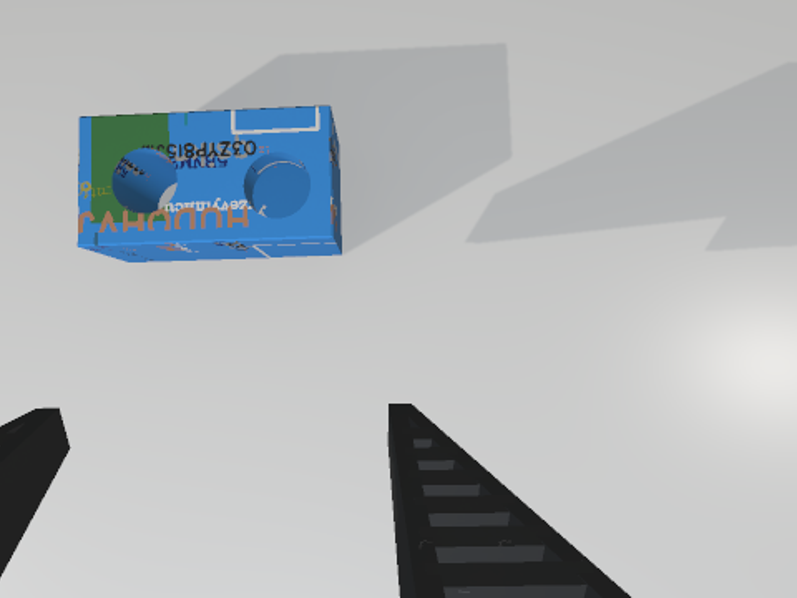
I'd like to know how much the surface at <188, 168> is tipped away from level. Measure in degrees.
0
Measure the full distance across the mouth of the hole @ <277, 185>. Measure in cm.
1.7
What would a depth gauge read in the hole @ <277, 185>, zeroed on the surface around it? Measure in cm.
1.0
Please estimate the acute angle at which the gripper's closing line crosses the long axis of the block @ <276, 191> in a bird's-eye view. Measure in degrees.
1
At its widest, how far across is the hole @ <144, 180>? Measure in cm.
1.7
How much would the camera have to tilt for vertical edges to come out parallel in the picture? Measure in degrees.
86
